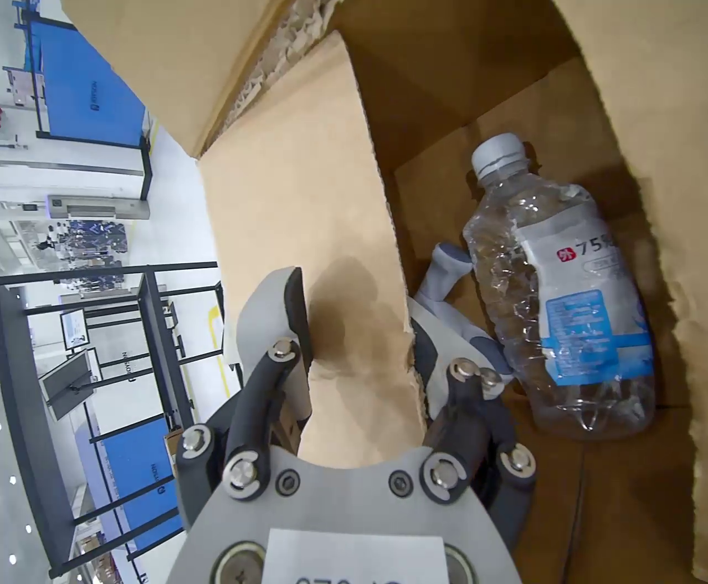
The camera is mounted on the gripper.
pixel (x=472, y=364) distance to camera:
8.6 centimeters.
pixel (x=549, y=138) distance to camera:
17.1 centimeters.
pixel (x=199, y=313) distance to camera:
262.5 centimeters.
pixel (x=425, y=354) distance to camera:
9.7 centimeters.
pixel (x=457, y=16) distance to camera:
11.8 centimeters.
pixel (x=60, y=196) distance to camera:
285.0 centimeters.
